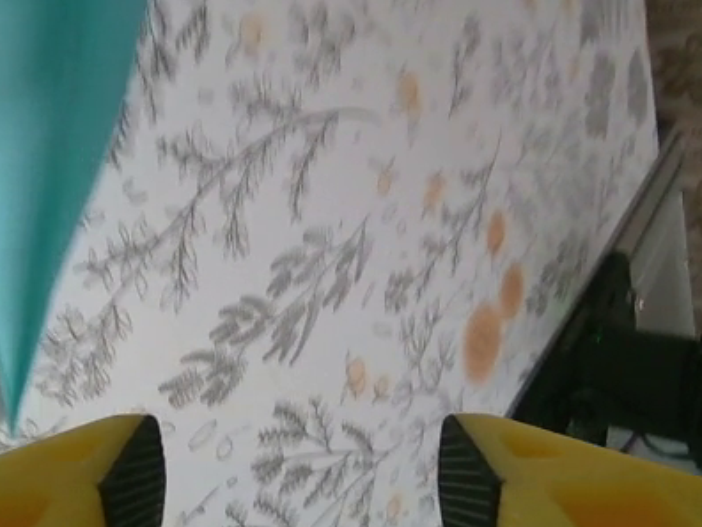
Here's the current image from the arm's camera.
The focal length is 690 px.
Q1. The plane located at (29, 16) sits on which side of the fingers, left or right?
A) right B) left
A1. B) left

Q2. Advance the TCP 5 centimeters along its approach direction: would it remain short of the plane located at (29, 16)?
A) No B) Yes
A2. B) Yes

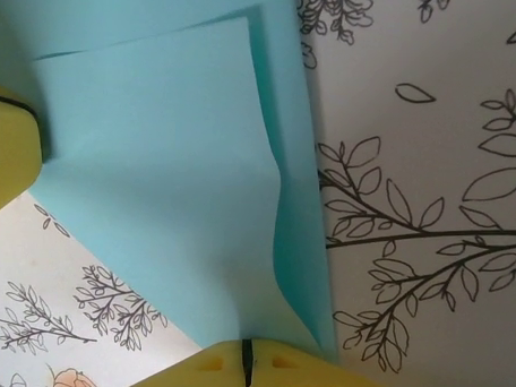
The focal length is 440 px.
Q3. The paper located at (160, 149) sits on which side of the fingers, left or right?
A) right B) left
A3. B) left

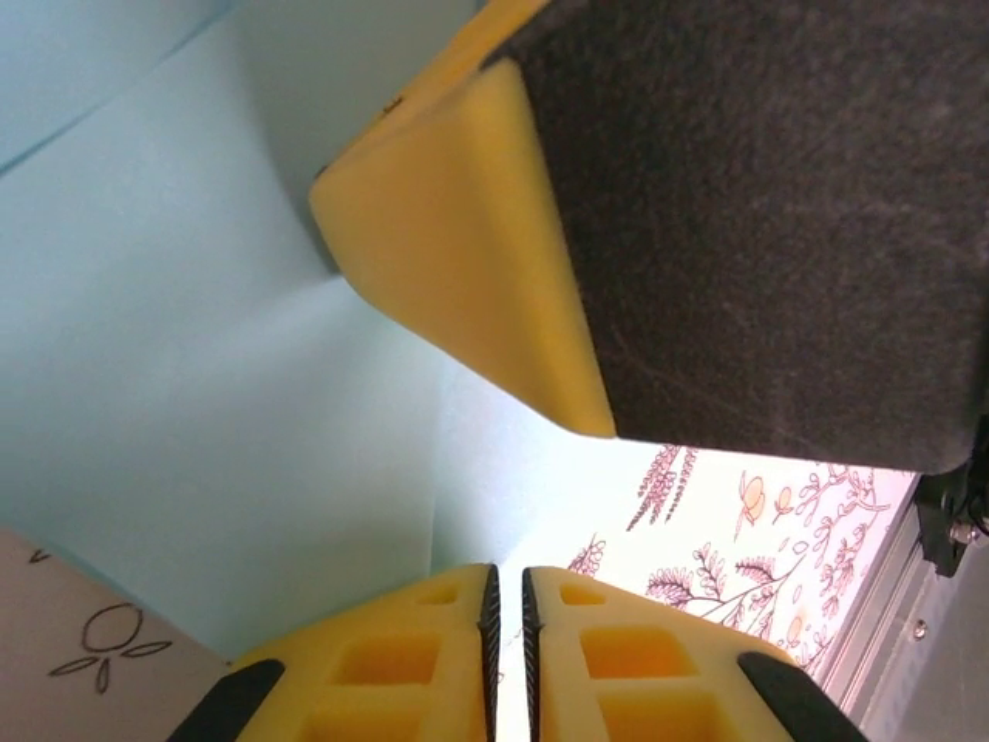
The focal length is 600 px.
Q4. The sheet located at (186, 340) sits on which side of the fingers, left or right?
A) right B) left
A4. B) left

